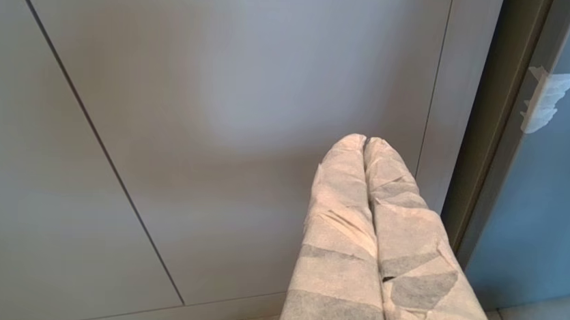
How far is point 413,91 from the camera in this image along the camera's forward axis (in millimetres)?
613

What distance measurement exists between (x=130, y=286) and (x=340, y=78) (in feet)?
1.890

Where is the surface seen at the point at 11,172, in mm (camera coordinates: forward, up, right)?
(617, -17, -357)

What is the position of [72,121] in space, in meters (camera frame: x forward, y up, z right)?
(0.571, 0.046, -0.258)

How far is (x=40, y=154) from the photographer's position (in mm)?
602

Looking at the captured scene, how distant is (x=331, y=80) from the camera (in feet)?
1.905

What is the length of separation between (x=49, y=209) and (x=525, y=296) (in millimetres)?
973

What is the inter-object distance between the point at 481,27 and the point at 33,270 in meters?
0.795

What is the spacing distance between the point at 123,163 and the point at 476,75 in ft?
1.649

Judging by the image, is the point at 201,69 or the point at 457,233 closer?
the point at 201,69

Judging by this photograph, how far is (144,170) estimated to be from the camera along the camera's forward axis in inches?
25.45

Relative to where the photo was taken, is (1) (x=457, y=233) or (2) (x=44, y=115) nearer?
(2) (x=44, y=115)

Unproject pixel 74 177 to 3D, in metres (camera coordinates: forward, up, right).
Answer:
(0.639, -0.025, -0.287)

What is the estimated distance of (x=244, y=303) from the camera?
38.58 inches

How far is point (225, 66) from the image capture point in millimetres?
544

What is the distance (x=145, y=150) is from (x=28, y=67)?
0.167 metres

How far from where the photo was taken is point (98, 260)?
79.0cm

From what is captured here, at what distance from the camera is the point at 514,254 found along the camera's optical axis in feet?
2.682

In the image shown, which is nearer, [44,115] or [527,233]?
[44,115]

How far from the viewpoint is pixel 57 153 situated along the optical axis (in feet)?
1.982

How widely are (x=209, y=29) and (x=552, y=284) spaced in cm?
91.9
